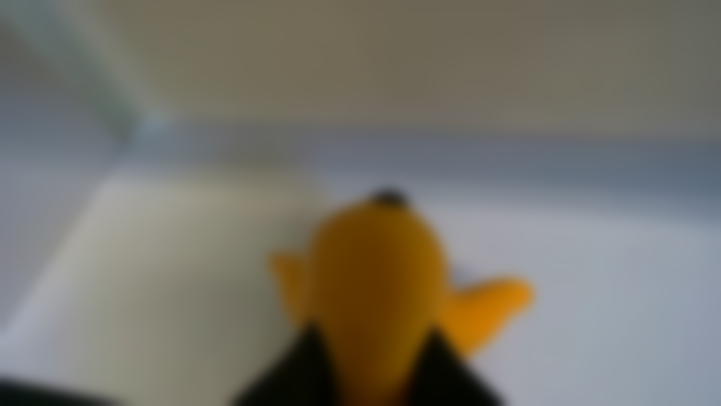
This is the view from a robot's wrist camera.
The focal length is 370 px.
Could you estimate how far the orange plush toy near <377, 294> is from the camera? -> 8.7 cm
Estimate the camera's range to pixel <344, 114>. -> 26.9 cm
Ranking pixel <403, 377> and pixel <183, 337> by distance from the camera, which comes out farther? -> pixel <183, 337>
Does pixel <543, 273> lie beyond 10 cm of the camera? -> yes
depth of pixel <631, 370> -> 17.0 cm
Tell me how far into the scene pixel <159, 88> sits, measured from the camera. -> 27.7 cm
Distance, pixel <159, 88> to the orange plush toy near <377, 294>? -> 26.8 cm
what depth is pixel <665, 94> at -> 21.0 cm
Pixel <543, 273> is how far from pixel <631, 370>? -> 5.6 cm
